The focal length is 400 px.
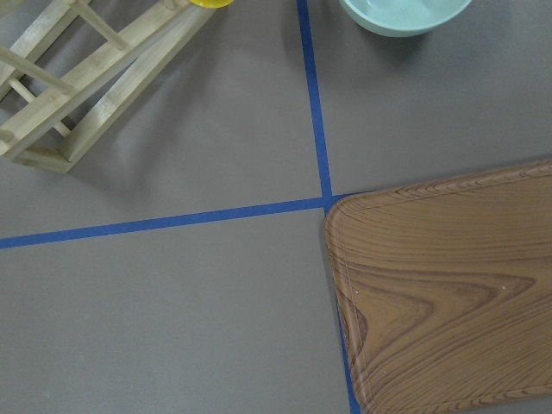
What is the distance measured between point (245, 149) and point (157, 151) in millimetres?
88

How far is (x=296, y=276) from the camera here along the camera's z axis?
39.3 cm

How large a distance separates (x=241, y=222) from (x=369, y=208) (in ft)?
0.41

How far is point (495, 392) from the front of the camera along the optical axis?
1.218ft

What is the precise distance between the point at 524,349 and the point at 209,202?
328 mm

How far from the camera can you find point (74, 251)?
0.40 m

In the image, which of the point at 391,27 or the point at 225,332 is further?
the point at 225,332

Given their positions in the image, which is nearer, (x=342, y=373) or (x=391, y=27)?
(x=391, y=27)

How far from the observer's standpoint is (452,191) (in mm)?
375

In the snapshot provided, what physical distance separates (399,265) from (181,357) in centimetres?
23.1

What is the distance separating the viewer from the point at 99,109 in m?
0.39

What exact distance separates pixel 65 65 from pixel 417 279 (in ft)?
1.34

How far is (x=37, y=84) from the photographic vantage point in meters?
0.41

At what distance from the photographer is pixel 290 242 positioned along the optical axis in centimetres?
39.4

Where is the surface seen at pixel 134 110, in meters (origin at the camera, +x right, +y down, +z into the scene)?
(-0.142, -0.099, 0.402)

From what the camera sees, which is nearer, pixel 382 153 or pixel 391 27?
pixel 391 27

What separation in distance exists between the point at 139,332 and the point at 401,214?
0.28 meters

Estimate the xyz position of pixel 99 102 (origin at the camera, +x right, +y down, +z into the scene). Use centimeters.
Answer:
(-17.1, -10.4, 38.7)

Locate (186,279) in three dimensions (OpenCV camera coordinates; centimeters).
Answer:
(-8.9, 6.9, 39.8)

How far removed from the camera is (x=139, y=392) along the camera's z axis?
15.68 inches

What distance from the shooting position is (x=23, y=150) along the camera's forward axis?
32.0 cm
